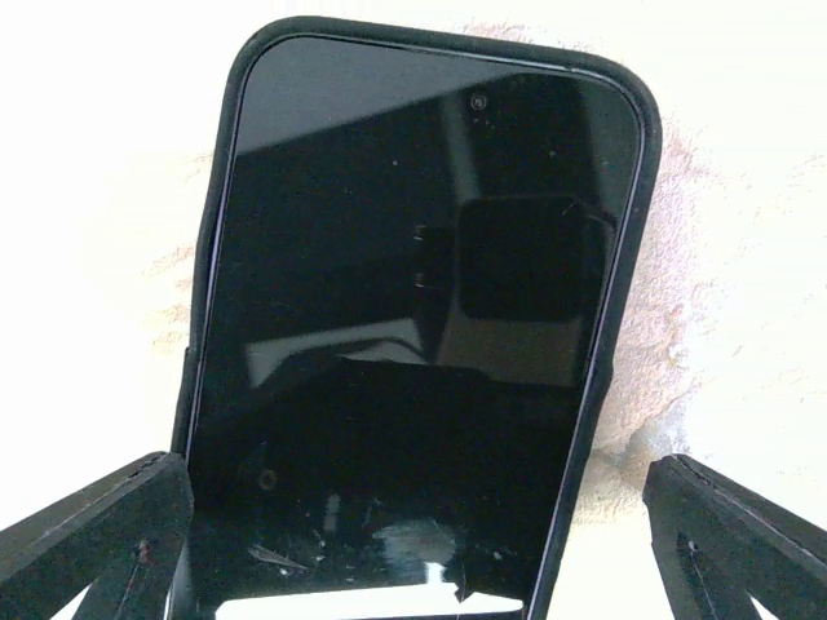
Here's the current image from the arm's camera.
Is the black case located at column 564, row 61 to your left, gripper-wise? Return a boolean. False
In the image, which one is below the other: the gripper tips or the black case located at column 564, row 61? The gripper tips.
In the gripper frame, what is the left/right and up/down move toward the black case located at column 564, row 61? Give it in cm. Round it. Right: 2 cm, up: 7 cm.
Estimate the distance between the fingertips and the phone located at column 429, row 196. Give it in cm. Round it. 5 cm.
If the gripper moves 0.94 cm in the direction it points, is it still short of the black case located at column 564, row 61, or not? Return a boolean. True
